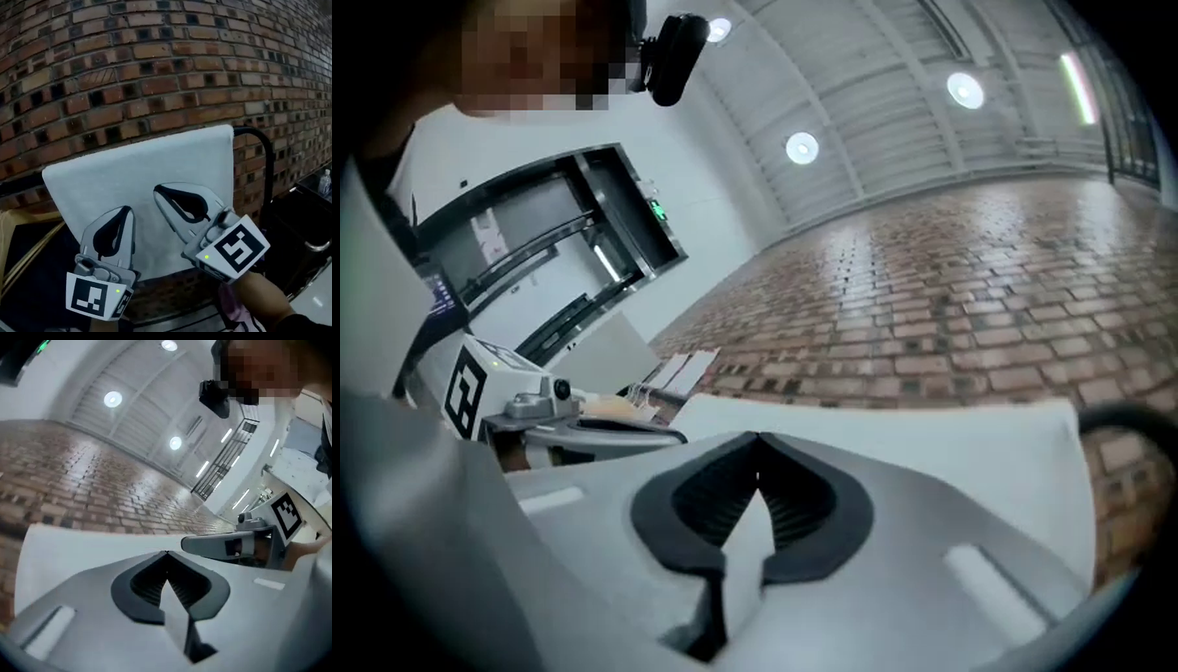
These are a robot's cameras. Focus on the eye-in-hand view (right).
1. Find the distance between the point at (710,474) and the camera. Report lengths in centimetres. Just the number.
6.7
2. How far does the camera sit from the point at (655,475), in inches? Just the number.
2.2
